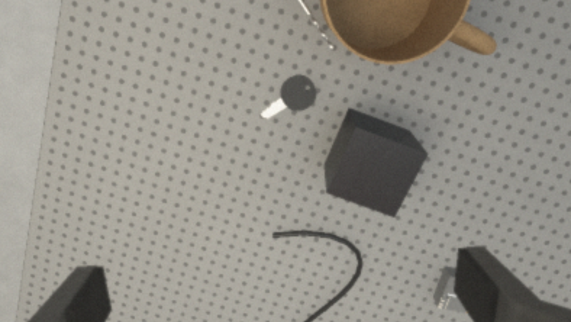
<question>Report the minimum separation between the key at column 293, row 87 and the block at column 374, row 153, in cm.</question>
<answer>roughly 2.7cm</answer>
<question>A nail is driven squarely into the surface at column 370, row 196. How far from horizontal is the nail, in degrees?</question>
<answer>roughly 90 degrees</answer>
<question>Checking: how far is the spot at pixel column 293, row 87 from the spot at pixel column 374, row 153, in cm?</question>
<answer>roughly 8.1cm</answer>
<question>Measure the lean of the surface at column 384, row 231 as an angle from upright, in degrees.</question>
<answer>roughly 90 degrees</answer>
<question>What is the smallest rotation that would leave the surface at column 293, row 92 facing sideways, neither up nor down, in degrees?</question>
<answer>roughly 90 degrees</answer>
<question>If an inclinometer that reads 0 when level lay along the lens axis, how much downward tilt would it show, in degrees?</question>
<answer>roughly 68 degrees</answer>
